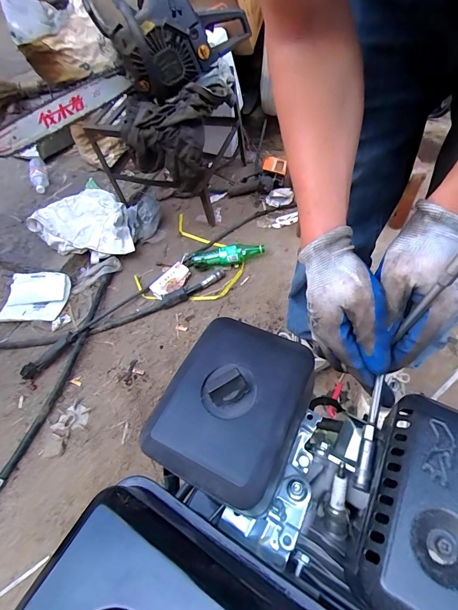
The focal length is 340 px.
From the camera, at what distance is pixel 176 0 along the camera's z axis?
83.2 centimetres

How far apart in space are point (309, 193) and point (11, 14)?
4.256 feet

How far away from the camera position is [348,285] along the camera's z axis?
29.4 centimetres

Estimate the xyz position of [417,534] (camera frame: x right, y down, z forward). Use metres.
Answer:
(0.106, 0.128, 0.194)

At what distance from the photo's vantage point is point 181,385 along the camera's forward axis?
0.842ft

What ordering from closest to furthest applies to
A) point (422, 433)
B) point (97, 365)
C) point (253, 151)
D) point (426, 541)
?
1. point (426, 541)
2. point (422, 433)
3. point (97, 365)
4. point (253, 151)

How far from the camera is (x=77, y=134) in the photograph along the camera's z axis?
4.488ft

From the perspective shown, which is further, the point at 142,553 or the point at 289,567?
the point at 289,567

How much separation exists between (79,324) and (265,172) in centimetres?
84.7

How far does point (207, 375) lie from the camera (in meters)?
0.26

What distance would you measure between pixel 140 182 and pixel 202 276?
0.56m

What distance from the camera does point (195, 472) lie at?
0.23 metres

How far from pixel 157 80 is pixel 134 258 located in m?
0.55

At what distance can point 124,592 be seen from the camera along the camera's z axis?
19.6 cm

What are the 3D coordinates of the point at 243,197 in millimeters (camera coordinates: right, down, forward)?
(56, -400, 1223)

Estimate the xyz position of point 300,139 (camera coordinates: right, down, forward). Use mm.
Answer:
(70, -163, 320)

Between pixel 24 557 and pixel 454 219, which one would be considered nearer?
pixel 454 219

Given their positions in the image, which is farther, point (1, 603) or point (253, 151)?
point (253, 151)

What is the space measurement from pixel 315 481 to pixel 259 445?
136 millimetres

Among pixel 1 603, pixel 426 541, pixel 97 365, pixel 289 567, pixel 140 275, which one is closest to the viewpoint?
pixel 426 541

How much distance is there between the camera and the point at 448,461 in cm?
21.1

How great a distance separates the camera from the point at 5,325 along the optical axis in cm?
116.1

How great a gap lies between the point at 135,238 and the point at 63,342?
1.356 feet
